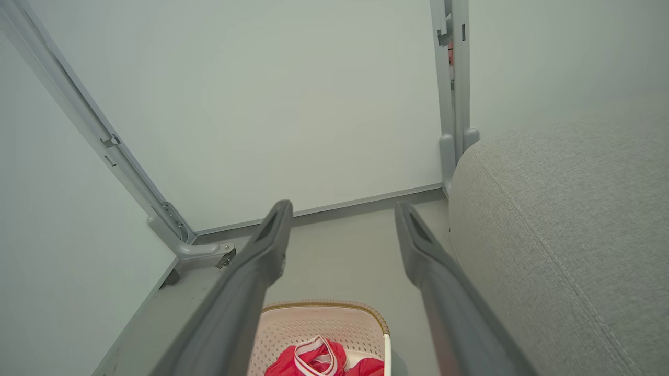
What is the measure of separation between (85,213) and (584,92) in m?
1.303

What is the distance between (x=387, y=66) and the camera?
63.3 cm

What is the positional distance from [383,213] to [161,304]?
0.798 m

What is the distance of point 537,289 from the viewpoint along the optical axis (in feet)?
0.812

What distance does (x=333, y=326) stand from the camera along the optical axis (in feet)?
1.620

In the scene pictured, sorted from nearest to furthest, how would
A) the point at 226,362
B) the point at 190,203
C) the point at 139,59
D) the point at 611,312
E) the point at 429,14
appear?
the point at 226,362
the point at 611,312
the point at 429,14
the point at 139,59
the point at 190,203

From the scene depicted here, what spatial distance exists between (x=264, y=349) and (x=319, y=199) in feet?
1.514

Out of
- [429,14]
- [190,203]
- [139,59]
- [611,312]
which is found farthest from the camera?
[190,203]

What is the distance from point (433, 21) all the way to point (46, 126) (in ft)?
3.094

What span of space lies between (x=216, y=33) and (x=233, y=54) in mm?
59

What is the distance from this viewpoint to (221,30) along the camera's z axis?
610 millimetres

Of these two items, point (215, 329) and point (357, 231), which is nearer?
point (215, 329)

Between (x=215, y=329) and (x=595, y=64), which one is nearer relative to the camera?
(x=215, y=329)

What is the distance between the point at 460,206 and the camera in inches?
17.27

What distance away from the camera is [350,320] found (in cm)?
46.8

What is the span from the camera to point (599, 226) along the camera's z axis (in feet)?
0.764

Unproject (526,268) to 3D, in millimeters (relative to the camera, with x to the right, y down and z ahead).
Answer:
(204, 84, 266)

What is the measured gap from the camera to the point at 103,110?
736 millimetres

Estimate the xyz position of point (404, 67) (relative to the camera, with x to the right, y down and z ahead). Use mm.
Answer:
(176, -302, 630)

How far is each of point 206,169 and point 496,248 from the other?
0.816m

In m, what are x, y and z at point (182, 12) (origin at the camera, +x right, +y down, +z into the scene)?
(-0.360, -0.421, 0.593)

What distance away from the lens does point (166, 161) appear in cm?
82.3

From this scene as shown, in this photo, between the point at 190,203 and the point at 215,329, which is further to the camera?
the point at 190,203
